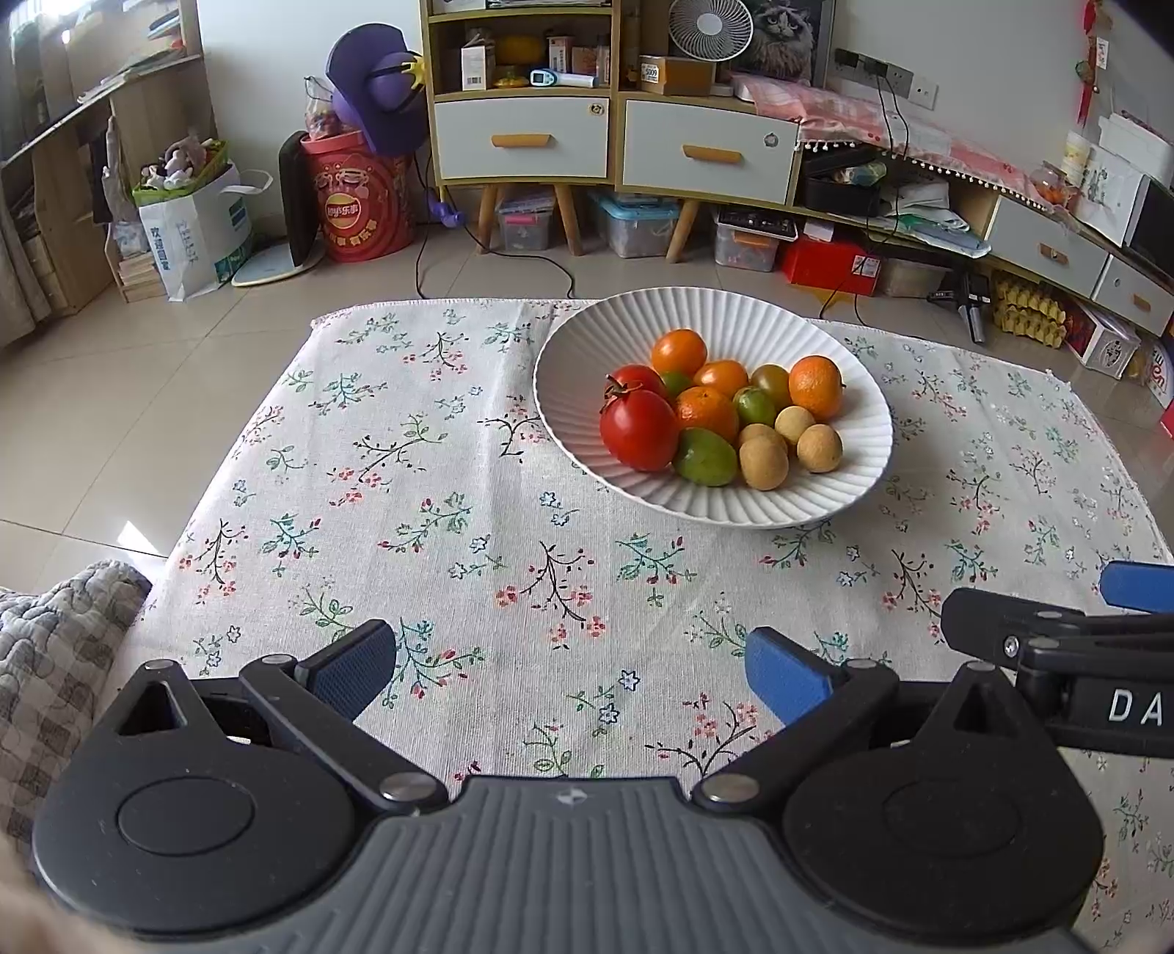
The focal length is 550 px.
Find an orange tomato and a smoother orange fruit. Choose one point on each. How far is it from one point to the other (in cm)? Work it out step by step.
Orange tomato: pixel (682, 352), depth ~ 31.8 cm
Smoother orange fruit: pixel (706, 409), depth ~ 27.8 cm
Gap across the image ~ 4.2 cm
Depth gap = 31.8 - 27.8 = 4.0 cm
Straight-line distance = sqrt(gap across the image**2 + depth gap**2) = sqrt(4.2**2 + 4.0**2) = 5.8 cm
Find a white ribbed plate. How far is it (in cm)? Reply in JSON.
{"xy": [613, 332], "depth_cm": 34.1}
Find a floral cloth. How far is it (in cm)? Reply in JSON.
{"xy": [572, 627], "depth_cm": 24.6}
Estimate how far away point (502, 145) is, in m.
0.937
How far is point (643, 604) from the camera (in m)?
0.254
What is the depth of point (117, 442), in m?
0.824
